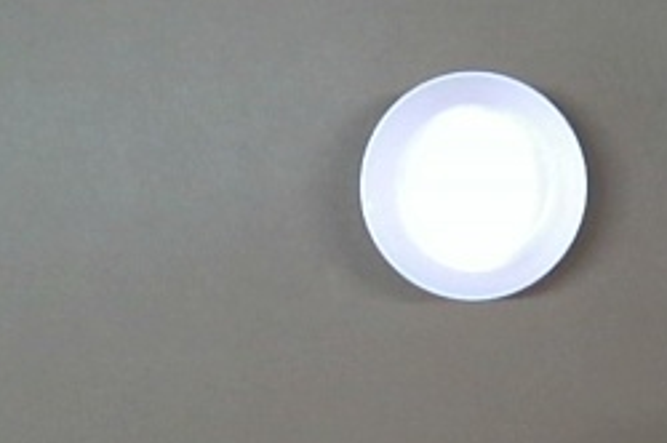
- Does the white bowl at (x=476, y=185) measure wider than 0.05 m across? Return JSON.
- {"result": true}
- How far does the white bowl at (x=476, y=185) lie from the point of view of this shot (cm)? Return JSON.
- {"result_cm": 58.2}
